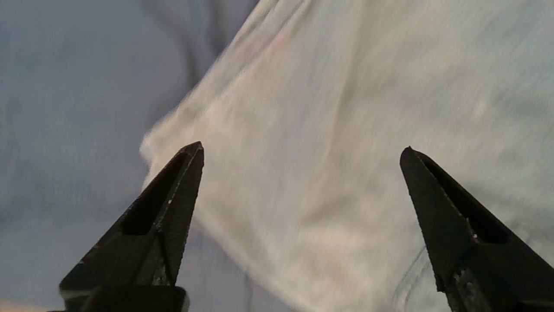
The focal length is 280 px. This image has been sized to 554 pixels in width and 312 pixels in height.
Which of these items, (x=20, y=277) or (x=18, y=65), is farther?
(x=20, y=277)

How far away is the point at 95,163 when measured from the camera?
10.69 inches

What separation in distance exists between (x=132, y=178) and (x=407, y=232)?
0.260 metres

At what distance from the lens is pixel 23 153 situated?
277mm

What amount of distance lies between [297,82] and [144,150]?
0.152m

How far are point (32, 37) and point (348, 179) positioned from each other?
295 mm

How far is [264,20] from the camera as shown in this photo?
22.4 cm

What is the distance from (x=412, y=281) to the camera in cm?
24.4

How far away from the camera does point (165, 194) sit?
0.283 feet

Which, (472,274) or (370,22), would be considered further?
(370,22)

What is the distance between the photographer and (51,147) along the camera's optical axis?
0.892 ft

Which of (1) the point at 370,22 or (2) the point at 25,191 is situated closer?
(1) the point at 370,22

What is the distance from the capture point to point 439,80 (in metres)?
0.202

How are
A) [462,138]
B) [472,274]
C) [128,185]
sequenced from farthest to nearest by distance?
[128,185] > [462,138] > [472,274]

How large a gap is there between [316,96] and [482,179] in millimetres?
142

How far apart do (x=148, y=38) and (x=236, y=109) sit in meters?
0.095

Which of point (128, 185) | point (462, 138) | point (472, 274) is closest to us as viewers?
point (472, 274)

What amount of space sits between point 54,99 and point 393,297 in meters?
0.362

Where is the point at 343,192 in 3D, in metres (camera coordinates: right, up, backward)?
(0.055, -0.030, -0.235)

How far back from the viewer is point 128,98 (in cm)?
24.9

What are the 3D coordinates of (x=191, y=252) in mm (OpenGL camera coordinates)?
(-90, -100, -292)

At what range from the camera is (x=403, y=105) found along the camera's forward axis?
0.691 feet

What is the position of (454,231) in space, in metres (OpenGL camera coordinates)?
(0.051, -0.021, -0.079)
